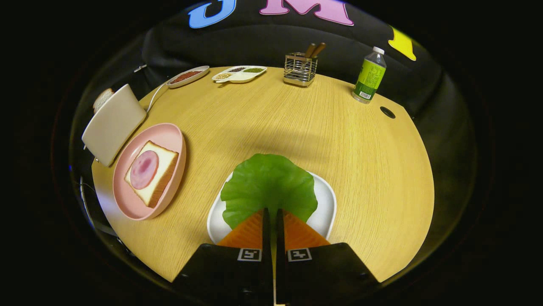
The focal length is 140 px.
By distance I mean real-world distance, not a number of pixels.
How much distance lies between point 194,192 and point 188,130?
158 mm

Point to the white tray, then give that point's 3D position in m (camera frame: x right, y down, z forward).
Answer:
(326, 212), at (0.063, 0.076, 0.153)

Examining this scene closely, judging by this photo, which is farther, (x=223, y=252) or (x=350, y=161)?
(x=350, y=161)

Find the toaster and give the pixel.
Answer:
[114,123]

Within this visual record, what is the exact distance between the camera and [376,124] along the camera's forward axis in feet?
0.85

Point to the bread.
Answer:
(152,172)

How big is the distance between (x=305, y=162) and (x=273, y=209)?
0.09m

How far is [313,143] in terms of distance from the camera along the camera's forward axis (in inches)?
8.72

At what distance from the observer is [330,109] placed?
0.28 metres

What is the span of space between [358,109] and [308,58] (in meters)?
0.20

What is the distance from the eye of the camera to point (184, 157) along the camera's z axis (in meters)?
0.18

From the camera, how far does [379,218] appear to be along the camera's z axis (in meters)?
0.14

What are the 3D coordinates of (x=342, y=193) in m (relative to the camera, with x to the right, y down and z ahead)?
(0.094, 0.056, 0.172)

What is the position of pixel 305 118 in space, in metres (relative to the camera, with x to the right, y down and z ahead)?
(0.059, -0.089, 0.256)

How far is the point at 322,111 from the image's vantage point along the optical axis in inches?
10.63

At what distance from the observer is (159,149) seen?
6.99 inches

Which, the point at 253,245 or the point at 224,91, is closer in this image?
the point at 253,245

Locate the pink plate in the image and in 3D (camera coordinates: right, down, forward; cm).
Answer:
[169, 135], at (-20.9, -5.3, 21.6)

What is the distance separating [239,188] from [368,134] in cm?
26.8

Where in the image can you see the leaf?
[269, 187]

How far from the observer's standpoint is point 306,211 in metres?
0.14

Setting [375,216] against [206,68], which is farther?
[206,68]
